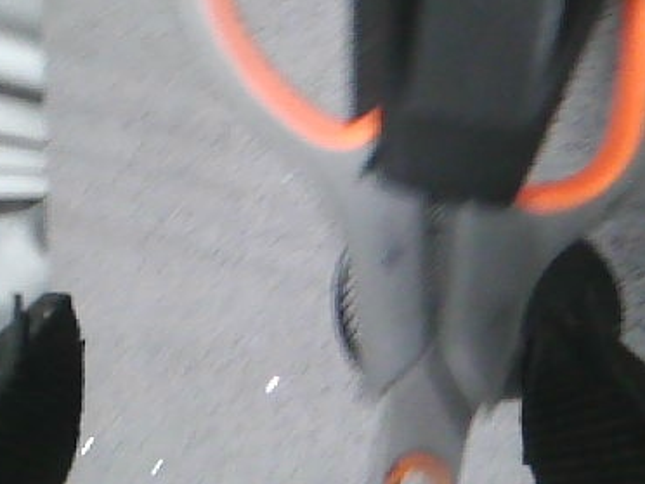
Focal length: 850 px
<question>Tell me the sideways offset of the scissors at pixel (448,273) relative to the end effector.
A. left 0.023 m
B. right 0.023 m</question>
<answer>B. right 0.023 m</answer>
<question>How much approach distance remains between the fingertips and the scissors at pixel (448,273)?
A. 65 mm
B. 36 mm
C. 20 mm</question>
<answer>C. 20 mm</answer>
